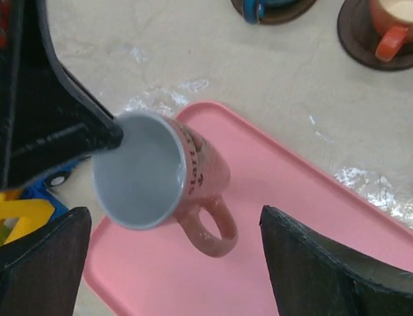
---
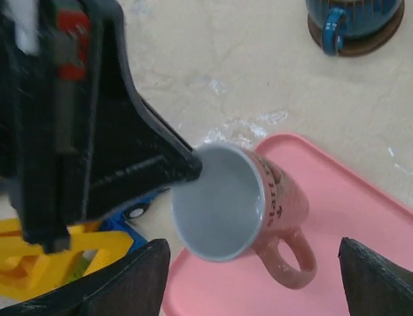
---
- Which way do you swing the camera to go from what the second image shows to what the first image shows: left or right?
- Right
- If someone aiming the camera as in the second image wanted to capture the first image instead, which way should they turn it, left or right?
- Right
